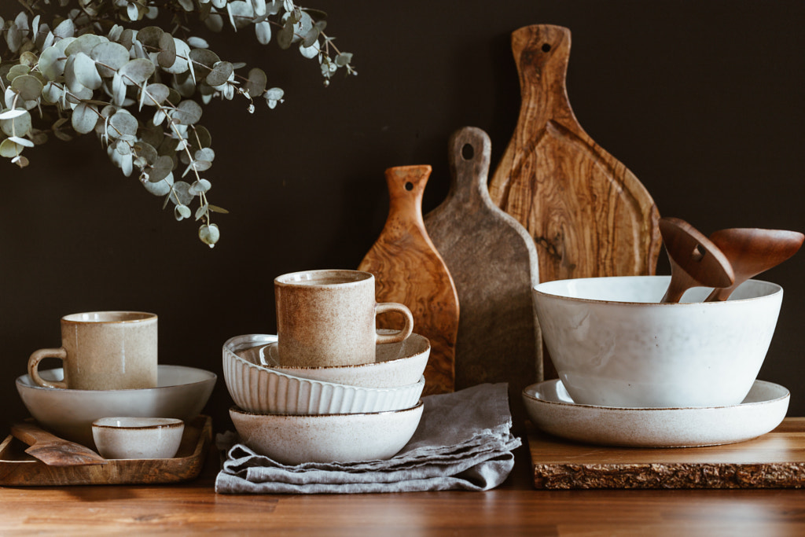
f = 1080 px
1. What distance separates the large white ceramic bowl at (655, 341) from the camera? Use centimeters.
97.2 centimeters.
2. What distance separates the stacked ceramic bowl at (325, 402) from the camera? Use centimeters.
95.2 centimeters.
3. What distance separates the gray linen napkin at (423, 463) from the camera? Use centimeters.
98.1 centimeters.
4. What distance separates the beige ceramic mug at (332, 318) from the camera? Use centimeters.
97.1 centimeters.
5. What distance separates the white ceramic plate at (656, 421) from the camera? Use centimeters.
97.4 centimeters.
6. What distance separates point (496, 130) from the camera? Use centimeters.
119.5 centimeters.
